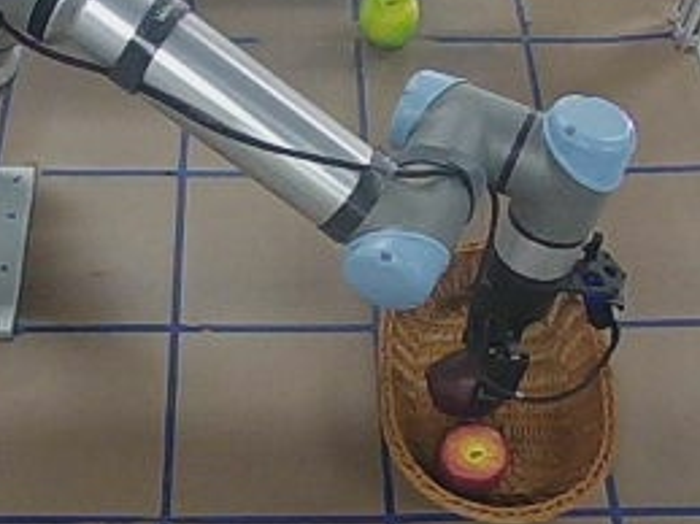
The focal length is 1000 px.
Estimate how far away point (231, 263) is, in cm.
122.5
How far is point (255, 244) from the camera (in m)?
1.238
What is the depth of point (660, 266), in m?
1.219
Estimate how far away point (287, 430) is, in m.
1.115
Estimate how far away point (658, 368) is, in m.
1.148
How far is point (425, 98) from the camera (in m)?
0.833
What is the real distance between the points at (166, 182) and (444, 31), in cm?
47.6
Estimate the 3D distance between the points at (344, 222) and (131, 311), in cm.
47.2
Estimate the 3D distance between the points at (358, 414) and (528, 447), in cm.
18.8
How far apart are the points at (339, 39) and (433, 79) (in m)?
0.621
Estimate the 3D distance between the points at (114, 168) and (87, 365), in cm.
29.7
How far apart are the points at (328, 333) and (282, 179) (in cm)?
42.7
